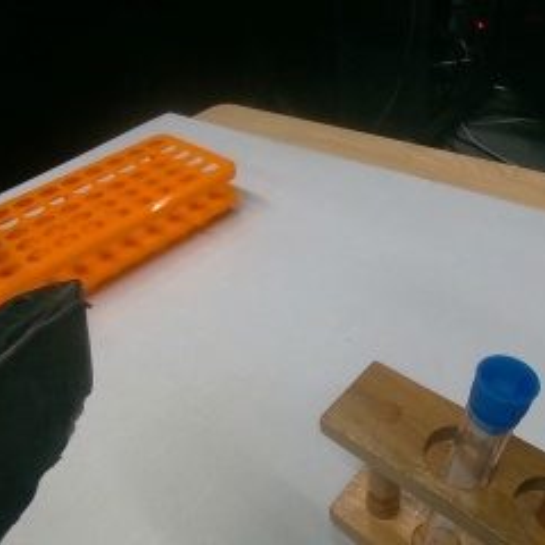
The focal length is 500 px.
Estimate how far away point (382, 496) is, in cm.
20.4
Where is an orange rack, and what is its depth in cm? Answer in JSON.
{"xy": [76, 230], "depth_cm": 37.7}
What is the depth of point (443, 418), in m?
0.170
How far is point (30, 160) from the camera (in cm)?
112.9
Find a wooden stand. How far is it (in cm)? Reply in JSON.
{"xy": [387, 421], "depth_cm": 17.2}
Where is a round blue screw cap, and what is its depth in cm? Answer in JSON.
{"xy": [505, 391], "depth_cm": 13.3}
